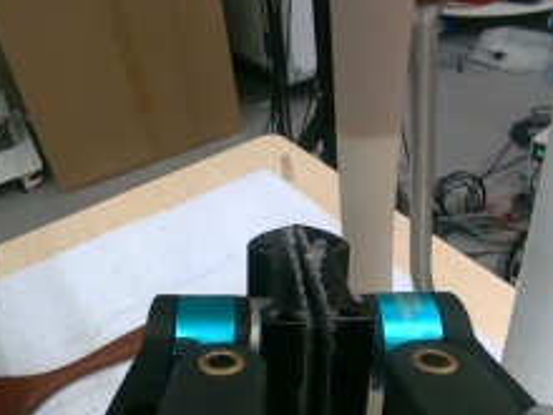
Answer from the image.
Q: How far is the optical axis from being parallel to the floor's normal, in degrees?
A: About 57 degrees.
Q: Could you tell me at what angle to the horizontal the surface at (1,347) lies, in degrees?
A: About 0 degrees.
